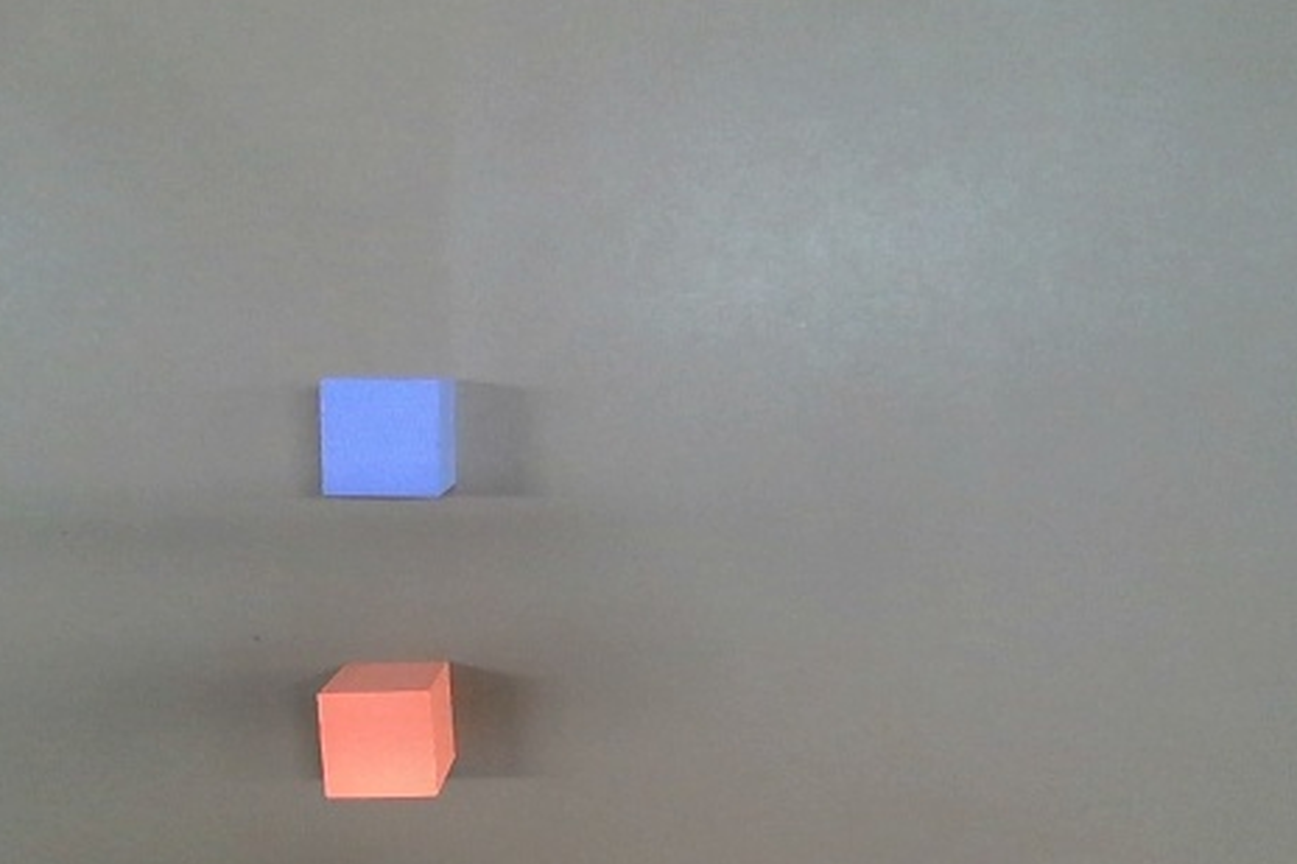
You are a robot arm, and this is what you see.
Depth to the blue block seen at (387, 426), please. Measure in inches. About 21.5 inches.
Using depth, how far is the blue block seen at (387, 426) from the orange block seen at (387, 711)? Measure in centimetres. About 15.3 centimetres.
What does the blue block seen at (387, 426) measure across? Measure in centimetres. About 6.6 centimetres.
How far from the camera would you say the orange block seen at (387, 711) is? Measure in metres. About 0.582 metres.
